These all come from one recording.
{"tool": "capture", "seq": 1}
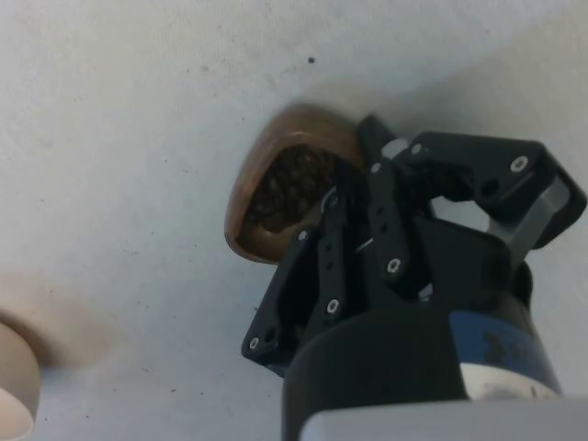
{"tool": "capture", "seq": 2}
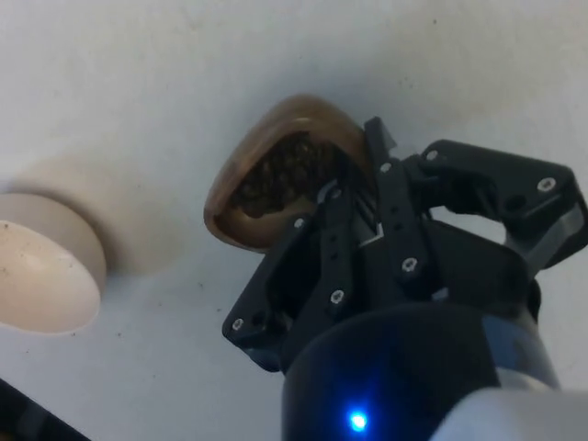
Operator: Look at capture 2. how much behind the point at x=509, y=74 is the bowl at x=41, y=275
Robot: Roughly 144 mm.
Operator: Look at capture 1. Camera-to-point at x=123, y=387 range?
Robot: Estimated at 462 mm.
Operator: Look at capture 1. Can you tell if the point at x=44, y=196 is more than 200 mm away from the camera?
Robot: Yes
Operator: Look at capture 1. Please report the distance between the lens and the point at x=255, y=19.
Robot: I'd say 227 mm.
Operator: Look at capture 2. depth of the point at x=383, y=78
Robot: Maybe 315 mm.
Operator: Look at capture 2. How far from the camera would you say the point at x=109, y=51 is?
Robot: Depth: 324 mm.
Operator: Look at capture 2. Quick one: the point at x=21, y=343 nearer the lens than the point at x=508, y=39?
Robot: No
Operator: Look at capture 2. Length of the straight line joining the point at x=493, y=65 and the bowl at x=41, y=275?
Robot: Somewhere around 363 mm.
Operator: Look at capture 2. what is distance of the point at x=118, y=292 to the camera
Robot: I'd estimate 475 mm.
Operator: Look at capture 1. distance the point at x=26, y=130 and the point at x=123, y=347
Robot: Looks like 195 mm.
